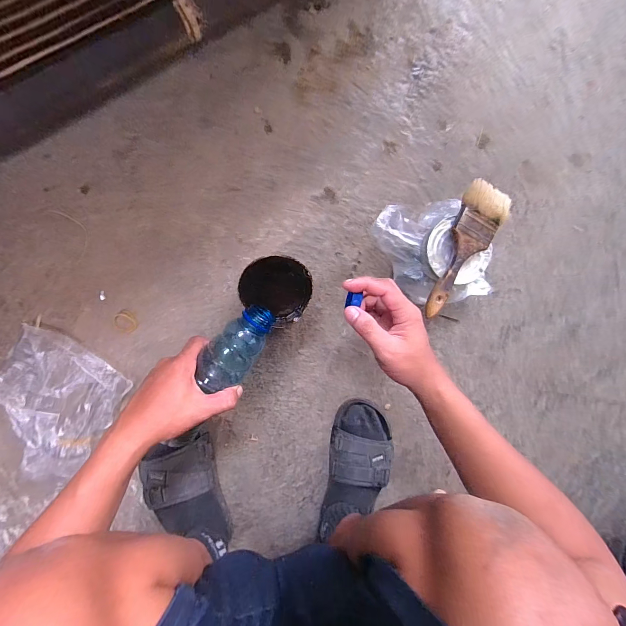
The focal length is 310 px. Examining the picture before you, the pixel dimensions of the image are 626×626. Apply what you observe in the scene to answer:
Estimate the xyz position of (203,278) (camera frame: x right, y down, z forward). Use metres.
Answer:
(-0.187, -0.059, 0.534)

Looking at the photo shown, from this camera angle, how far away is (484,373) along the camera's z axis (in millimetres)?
611

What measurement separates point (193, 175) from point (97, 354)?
336 mm

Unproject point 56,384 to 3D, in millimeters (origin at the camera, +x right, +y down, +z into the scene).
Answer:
(-406, 114, 496)

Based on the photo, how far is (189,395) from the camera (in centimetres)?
35.8

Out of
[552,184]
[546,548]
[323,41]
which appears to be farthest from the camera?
[552,184]

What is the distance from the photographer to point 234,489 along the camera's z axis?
22.08 inches

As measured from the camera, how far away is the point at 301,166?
543mm

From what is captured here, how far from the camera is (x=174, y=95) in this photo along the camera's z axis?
1.652ft

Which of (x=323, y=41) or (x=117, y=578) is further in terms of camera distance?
(x=323, y=41)

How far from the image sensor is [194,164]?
0.52 meters

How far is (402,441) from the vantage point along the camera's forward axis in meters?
0.60

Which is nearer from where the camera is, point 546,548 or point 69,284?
point 546,548

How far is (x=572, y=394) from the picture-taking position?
0.64 m

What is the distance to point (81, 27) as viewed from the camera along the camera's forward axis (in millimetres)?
384

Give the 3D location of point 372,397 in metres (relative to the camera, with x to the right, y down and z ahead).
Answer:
(0.112, 0.158, 0.585)

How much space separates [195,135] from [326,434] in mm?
563

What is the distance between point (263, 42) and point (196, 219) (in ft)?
1.01

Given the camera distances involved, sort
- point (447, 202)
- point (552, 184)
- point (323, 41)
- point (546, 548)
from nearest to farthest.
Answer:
point (546, 548) < point (447, 202) < point (323, 41) < point (552, 184)

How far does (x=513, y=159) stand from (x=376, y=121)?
0.890ft

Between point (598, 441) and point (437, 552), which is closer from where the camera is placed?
point (437, 552)

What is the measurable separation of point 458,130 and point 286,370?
1.753 feet

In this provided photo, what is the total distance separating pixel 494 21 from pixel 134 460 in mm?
880
